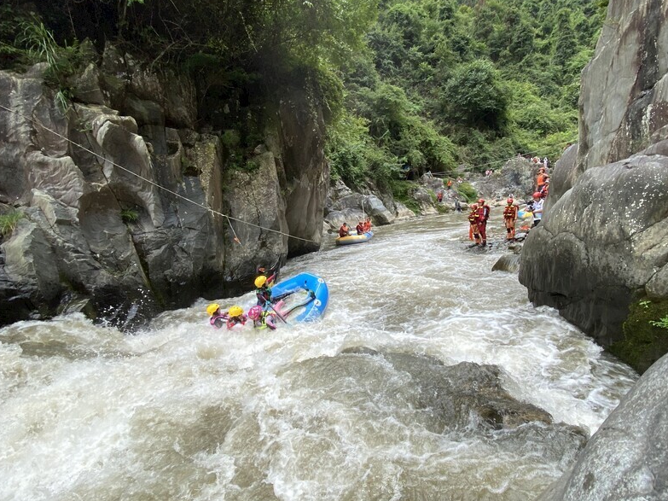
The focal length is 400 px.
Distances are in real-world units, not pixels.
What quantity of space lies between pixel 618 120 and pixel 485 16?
148 ft

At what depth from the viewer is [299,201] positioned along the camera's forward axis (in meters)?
12.0

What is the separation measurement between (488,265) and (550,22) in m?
46.7

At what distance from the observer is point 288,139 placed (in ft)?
35.9

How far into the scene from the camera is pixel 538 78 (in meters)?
39.1

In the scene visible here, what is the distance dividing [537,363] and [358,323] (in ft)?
9.25

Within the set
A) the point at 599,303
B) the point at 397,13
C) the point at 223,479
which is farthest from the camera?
the point at 397,13

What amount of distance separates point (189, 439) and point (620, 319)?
15.7 ft

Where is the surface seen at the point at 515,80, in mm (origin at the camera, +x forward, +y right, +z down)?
(39053, 17655, -16294)

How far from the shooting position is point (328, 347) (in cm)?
555

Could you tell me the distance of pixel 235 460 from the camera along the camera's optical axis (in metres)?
3.39

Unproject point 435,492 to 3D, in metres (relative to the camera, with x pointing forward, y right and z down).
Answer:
(2.82, 0.75, 1.78)

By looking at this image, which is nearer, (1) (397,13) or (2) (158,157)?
(2) (158,157)

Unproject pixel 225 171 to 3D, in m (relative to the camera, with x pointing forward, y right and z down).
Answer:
(9.31, -2.39, -1.72)

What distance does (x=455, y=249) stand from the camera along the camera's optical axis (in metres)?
12.0

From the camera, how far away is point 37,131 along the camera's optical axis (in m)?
6.68

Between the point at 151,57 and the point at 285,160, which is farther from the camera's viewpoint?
the point at 285,160

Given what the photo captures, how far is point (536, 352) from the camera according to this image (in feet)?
15.9

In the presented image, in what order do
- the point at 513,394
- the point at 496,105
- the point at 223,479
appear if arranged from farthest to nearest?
1. the point at 496,105
2. the point at 513,394
3. the point at 223,479

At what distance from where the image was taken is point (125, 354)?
5.61 meters

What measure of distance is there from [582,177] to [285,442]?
5.21 meters

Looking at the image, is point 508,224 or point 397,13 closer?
point 508,224

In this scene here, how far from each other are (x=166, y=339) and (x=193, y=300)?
1.73 metres
